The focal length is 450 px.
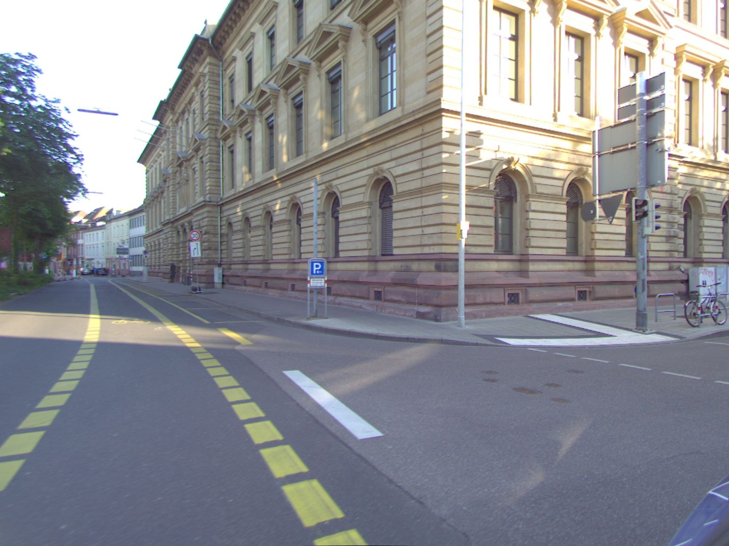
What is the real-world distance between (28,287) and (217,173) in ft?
43.2

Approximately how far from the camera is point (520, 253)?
14.1 m

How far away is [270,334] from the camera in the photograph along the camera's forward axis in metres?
10.8

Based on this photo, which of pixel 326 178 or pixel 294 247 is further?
pixel 294 247

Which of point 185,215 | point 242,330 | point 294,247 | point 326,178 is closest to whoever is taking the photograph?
point 242,330

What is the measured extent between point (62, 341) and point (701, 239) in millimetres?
23001

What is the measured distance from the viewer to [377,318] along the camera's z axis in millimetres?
12709

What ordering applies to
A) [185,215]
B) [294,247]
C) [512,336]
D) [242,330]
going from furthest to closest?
[185,215] → [294,247] → [242,330] → [512,336]

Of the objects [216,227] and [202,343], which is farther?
[216,227]

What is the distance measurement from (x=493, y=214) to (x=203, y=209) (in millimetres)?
23474

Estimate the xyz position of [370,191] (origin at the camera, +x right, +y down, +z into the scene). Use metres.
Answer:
(0.20, -2.71, 15.55)

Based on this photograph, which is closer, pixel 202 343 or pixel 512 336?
pixel 202 343

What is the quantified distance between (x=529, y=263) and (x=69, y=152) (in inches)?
674

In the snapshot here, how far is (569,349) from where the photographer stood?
9028mm

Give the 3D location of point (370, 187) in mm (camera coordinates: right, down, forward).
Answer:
(203, -2837, 15500)

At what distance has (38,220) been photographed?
106ft

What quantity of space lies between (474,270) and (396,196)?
3351 millimetres

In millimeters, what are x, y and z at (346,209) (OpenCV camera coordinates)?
(-659, -2272, 16784)

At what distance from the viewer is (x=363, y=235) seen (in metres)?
15.8

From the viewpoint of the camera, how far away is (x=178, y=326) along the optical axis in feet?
39.4

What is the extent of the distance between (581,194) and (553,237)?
2.59 metres

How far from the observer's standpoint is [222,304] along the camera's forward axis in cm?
2021

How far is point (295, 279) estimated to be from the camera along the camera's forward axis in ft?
67.2
